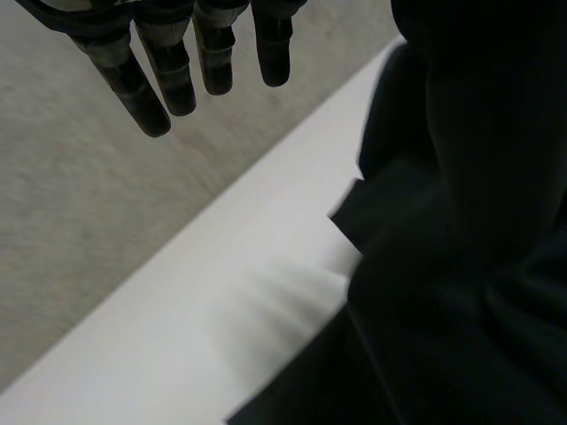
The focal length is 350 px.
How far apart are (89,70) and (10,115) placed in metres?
0.122

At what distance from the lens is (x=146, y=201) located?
593 mm

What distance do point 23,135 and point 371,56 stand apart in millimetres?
720

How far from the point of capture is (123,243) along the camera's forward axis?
0.582 metres

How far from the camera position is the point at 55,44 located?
0.481m

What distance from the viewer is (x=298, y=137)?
681mm

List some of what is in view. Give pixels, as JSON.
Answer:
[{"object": "garment", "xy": [461, 266]}]

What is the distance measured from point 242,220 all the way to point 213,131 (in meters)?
0.203

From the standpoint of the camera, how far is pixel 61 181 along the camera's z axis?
514 mm

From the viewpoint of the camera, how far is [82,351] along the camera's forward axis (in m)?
0.479

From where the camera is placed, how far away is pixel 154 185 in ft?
1.955

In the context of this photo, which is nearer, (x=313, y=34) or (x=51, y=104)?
(x=51, y=104)

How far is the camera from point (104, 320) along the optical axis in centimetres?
51.5

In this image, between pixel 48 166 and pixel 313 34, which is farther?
pixel 313 34

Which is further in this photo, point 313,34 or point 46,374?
point 313,34

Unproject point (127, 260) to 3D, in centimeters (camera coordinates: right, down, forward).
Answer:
(-26.7, 7.7, 58.9)

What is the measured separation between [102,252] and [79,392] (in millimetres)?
221

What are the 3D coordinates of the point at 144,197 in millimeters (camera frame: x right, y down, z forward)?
(-237, -30, 590)
